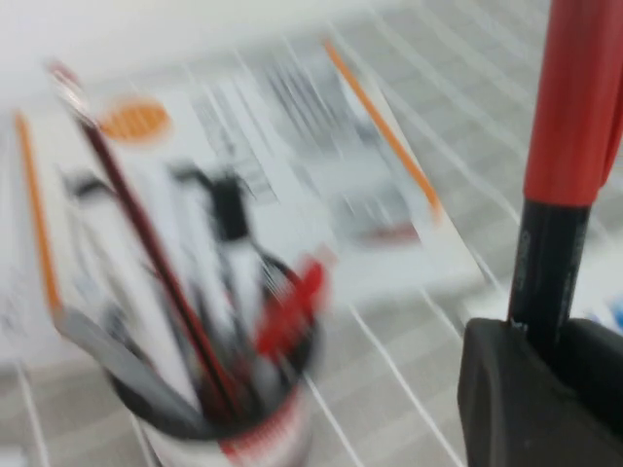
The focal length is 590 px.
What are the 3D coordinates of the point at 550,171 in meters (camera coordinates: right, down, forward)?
(0.039, -0.011, 0.095)

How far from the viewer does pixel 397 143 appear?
1.611 feet

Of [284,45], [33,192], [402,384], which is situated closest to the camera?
[402,384]

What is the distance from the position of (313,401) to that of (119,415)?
0.366 ft

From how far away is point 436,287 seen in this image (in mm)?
395

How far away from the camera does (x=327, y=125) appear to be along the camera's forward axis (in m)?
0.506

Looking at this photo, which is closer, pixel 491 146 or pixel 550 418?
pixel 550 418

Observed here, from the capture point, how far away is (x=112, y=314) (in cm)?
37.2

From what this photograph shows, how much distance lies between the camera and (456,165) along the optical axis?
1.554 ft

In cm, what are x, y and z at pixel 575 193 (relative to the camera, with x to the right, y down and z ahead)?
(4.3, -0.8, 9.5)

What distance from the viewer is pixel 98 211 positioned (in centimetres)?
42.9

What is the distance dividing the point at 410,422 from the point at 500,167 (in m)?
0.234

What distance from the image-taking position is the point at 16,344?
363mm

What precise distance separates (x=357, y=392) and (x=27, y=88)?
36.8 centimetres

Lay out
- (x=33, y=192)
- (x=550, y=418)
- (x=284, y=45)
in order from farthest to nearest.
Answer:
(x=284, y=45) > (x=33, y=192) > (x=550, y=418)

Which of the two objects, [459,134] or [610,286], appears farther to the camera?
[459,134]

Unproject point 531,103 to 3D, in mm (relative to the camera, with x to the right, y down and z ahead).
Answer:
(200, -122, 526)

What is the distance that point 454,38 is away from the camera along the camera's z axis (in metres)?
0.590

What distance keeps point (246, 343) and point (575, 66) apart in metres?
0.201

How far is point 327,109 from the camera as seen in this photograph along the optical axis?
51.9 cm

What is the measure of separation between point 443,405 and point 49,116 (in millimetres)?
389

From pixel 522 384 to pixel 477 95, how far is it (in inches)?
19.08

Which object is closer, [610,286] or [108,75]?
[610,286]
